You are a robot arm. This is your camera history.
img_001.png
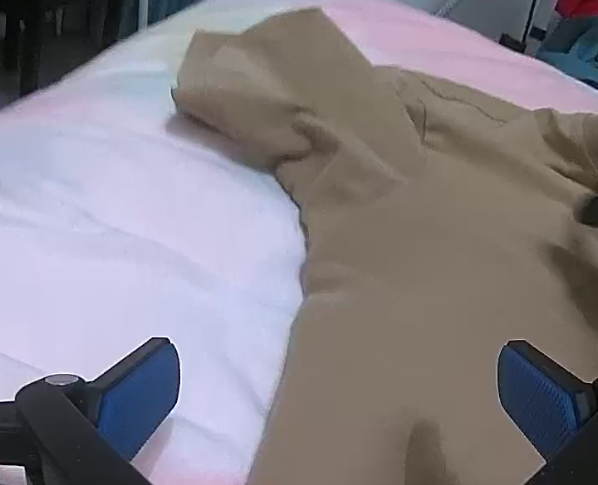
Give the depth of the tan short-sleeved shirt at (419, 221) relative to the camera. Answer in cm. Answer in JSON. {"value_cm": 30.3}
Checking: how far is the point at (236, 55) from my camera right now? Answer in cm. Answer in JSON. {"value_cm": 38.2}
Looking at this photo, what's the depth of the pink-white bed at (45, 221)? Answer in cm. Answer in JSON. {"value_cm": 25.6}
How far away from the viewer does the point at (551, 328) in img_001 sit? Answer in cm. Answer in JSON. {"value_cm": 26.7}
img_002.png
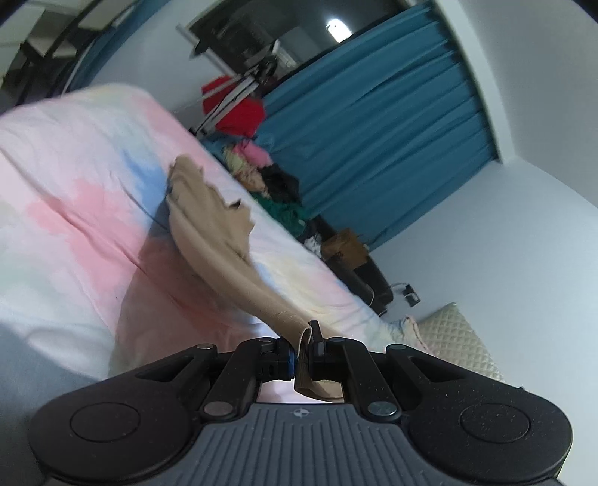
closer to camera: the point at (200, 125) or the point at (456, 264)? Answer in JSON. {"value": "point at (200, 125)"}
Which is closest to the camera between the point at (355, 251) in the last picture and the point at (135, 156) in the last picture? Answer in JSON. {"value": "point at (135, 156) in the last picture"}
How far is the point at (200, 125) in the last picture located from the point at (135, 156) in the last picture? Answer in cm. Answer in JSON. {"value_cm": 87.3}
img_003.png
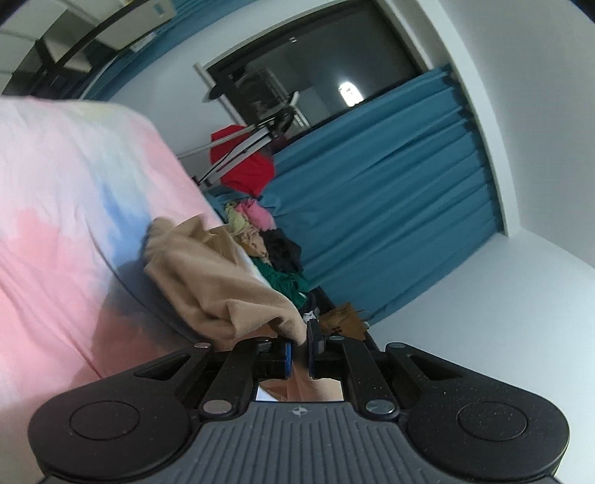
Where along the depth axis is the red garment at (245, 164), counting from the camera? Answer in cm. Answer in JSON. {"value_cm": 135.9}
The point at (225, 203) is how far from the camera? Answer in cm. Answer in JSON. {"value_cm": 152.5}
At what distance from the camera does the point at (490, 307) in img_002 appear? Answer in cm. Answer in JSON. {"value_cm": 152.2}
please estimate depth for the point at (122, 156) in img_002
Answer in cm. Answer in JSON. {"value_cm": 41.1}
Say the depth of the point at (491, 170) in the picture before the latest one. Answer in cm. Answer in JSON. {"value_cm": 209.1}
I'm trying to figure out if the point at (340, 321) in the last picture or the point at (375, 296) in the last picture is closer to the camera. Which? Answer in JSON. {"value": "point at (340, 321) in the last picture"}
